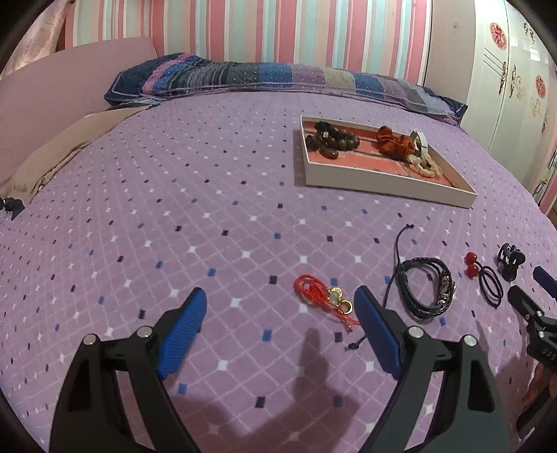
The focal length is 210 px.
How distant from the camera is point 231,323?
0.485ft

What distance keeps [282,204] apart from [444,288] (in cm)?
20.5

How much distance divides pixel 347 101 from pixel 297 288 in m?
0.952

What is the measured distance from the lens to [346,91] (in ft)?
2.879

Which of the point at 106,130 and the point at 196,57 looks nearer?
the point at 106,130

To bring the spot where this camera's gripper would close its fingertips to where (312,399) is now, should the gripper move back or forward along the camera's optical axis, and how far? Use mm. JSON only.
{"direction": "back", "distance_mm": 21}

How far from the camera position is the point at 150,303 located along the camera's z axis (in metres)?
0.150

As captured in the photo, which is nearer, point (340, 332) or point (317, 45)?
point (340, 332)

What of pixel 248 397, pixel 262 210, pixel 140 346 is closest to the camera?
pixel 140 346

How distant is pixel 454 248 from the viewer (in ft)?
0.686

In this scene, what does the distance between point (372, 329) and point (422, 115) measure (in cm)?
131.4

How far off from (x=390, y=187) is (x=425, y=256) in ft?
0.392

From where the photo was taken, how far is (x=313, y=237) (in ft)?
0.711

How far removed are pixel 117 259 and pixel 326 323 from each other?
212 millimetres

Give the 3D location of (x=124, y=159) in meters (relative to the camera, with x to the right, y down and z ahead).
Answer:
(-0.332, -0.148, 0.355)

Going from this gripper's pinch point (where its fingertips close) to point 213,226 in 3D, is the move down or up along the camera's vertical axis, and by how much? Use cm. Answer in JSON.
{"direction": "up", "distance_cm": 3.7}

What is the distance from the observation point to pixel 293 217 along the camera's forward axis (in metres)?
0.238

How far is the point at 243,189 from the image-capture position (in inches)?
10.88

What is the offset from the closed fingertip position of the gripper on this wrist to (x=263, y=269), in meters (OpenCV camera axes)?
(-0.013, 0.001, 0.055)

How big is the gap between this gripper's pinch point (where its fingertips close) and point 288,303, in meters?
0.042

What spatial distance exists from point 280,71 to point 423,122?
73.4 centimetres

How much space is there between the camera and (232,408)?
0.102 meters

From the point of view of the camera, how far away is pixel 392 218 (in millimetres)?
247

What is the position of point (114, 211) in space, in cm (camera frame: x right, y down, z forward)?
(-22.8, -2.4, 23.3)

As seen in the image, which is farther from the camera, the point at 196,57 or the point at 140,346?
the point at 196,57

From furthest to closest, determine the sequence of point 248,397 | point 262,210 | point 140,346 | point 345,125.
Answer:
point 345,125 > point 262,210 > point 248,397 > point 140,346

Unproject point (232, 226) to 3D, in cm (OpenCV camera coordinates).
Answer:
(-5.0, -0.2, 22.4)
